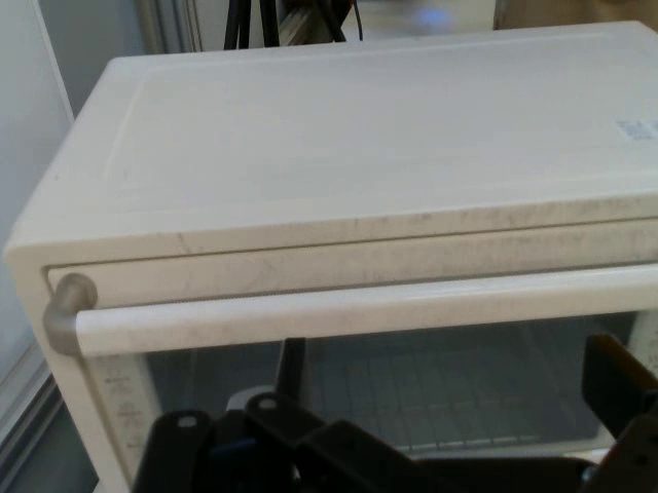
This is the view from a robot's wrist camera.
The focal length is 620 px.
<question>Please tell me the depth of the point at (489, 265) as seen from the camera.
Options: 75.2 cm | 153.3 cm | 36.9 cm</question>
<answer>36.9 cm</answer>
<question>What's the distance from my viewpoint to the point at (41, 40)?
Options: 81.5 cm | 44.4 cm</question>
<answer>81.5 cm</answer>
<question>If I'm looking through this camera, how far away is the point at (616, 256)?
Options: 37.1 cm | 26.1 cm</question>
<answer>37.1 cm</answer>
